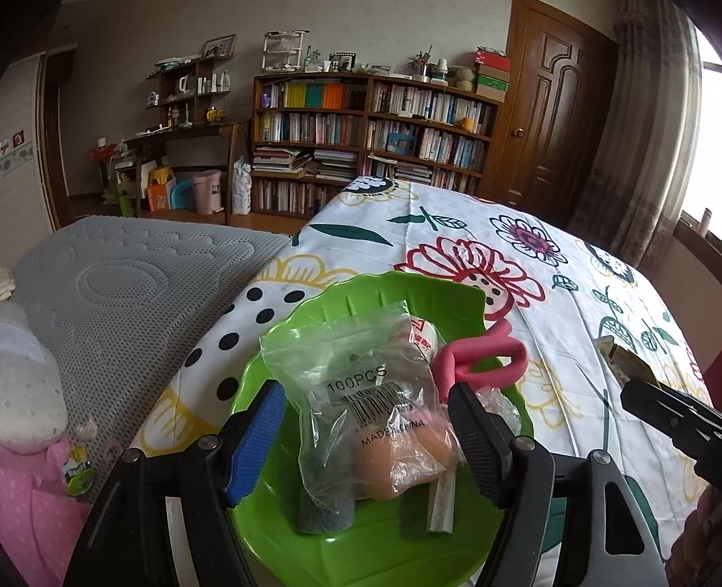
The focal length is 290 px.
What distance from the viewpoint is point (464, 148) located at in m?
1.59

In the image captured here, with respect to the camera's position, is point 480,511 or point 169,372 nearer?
point 480,511

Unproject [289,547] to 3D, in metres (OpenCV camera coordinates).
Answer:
(-0.035, 0.119, 0.094)

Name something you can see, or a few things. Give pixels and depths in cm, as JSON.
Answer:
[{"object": "orange foam ball", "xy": [397, 464], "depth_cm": 10.9}, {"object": "floral-printed white bedspread", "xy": [528, 290], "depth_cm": 31.7}, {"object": "shallow lime-green plastic tray", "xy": [364, 548], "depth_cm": 10.5}]

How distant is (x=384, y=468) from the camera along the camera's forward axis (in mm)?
105

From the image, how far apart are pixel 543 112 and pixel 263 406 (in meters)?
2.25

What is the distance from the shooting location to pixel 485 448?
7.1 centimetres

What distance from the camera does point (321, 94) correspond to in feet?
5.15

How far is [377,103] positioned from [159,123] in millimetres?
1912

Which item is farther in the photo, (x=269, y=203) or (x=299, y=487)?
(x=269, y=203)

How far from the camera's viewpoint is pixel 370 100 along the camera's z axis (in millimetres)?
1493

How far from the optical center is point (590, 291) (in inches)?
13.61

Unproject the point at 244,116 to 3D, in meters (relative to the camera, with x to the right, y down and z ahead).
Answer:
(-0.888, -1.358, 1.770)

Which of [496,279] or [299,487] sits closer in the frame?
[299,487]

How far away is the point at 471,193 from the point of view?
1743mm

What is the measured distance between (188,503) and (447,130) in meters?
1.93

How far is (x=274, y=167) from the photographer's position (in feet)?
6.01

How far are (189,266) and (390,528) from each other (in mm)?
921
